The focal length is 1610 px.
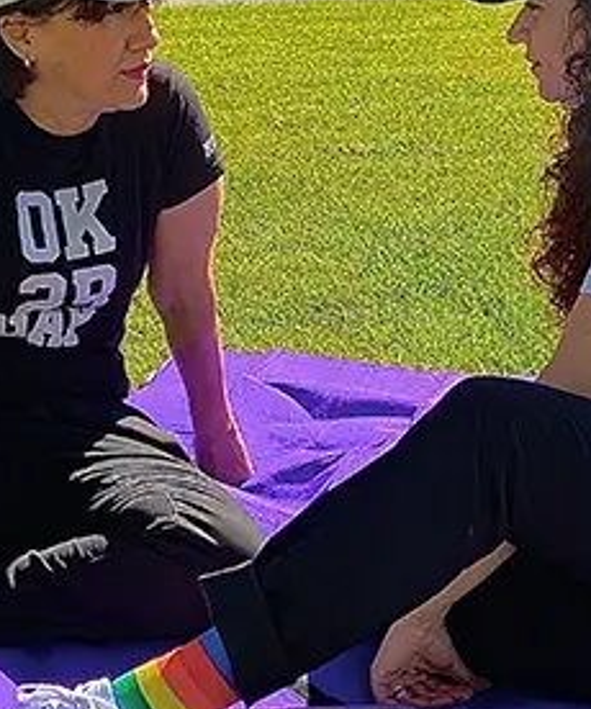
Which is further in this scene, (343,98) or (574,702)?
(343,98)

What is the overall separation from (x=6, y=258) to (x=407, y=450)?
2.96 feet

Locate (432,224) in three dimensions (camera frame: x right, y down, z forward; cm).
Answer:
(50, -48, 589)

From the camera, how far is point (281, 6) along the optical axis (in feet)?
42.2

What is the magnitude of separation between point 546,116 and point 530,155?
34.1 inches

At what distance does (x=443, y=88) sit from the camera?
340 inches

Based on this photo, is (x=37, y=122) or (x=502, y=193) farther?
(x=502, y=193)

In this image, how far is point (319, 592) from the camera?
211 centimetres

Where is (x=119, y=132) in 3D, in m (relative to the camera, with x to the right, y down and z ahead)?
(-0.32, -0.40, 2.86)

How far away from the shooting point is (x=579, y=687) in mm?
2527

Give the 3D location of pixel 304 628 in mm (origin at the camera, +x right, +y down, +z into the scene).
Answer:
(12, 356, 2118)

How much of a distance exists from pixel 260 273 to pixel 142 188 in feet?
7.74

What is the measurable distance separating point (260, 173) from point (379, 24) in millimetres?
5086

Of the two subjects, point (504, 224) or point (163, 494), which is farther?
point (504, 224)

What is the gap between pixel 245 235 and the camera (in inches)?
227

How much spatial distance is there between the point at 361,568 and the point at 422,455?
17 centimetres

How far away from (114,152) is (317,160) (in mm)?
4127

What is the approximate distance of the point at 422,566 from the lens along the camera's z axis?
212 centimetres

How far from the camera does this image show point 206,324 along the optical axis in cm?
316

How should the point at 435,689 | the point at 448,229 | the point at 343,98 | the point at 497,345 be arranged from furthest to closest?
the point at 343,98, the point at 448,229, the point at 497,345, the point at 435,689

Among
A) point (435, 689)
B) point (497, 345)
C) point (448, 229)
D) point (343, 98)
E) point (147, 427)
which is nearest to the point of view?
point (435, 689)

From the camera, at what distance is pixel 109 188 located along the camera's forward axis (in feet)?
9.24

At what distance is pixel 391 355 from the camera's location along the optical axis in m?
4.50
